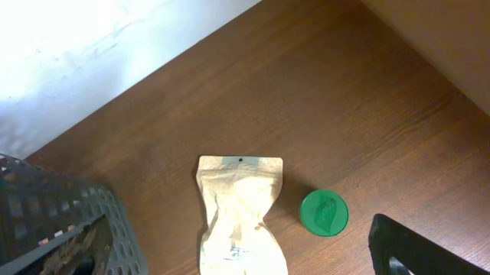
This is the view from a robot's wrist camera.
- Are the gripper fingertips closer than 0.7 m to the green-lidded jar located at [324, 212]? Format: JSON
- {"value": true}
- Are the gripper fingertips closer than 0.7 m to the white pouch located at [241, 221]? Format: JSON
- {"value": true}
